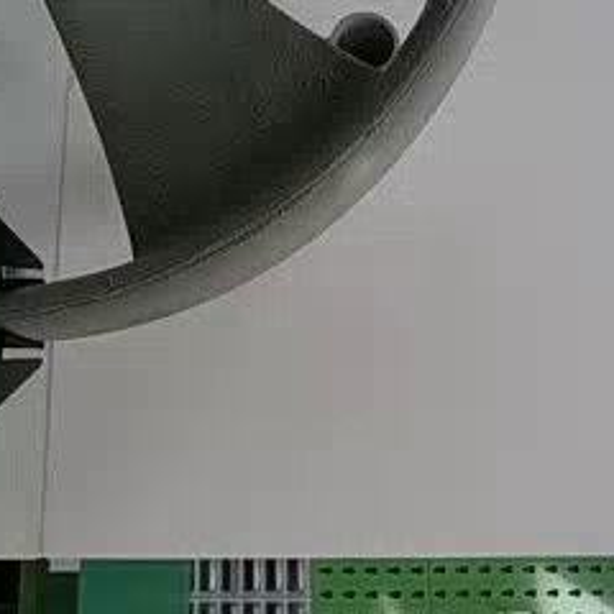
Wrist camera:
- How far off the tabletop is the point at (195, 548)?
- 0 mm.
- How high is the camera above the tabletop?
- 384 mm.
